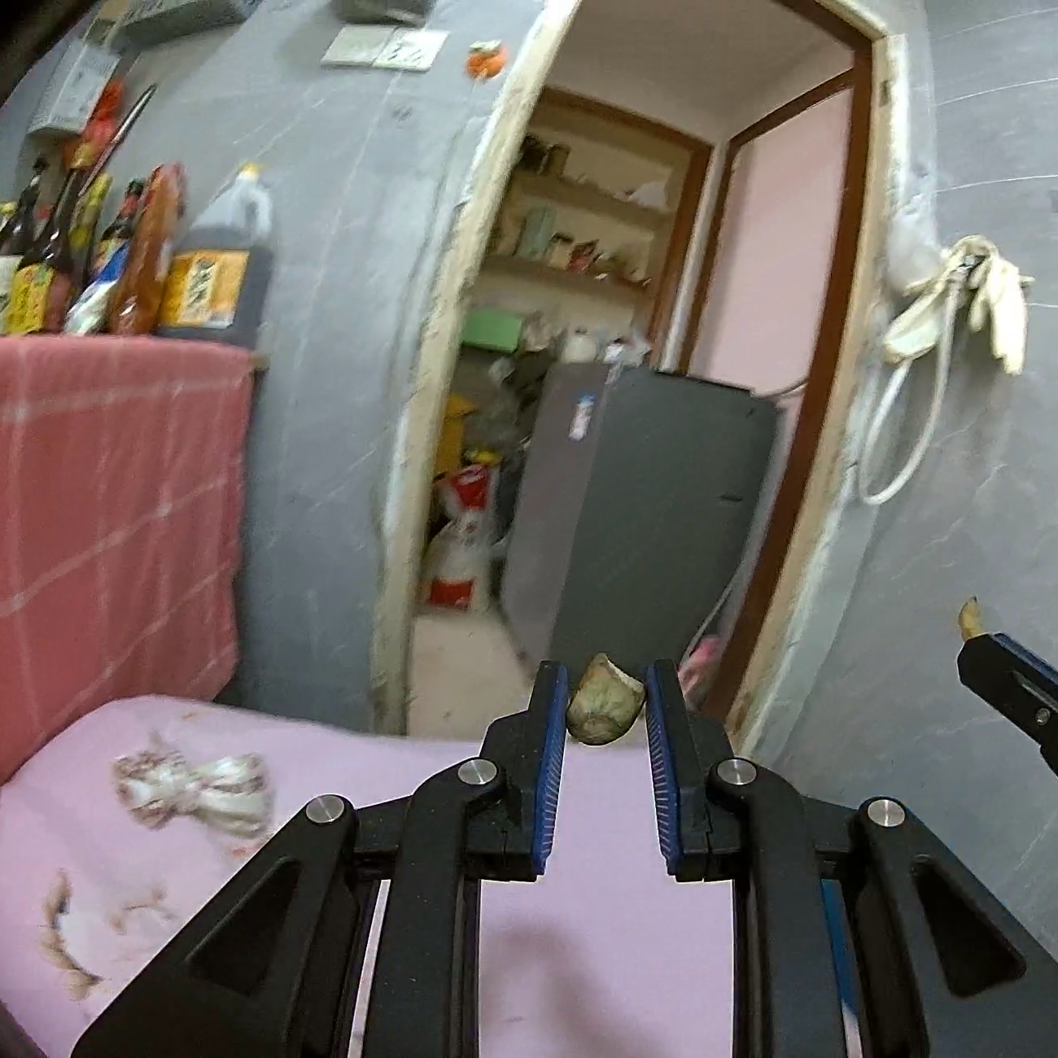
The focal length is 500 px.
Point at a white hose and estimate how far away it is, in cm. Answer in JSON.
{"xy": [942, 365], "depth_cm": 65.8}
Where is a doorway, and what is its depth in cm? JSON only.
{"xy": [623, 391], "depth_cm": 105.1}
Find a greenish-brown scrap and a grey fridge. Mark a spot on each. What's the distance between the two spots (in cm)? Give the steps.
Greenish-brown scrap: at (605, 710), depth ≈ 12.1 cm
Grey fridge: at (648, 505), depth ≈ 116.7 cm
Offset in the image plane ≈ 18.0 cm
Depth offset = 116.7 - 12.1 = 104.6 cm
Total distance = sqrt(offset in the image plane^2 + depth offset^2) = sqrt(18.0^2 + 104.6^2) = 106.1 cm
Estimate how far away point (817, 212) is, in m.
1.117
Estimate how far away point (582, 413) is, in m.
1.138
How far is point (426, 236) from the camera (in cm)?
53.2
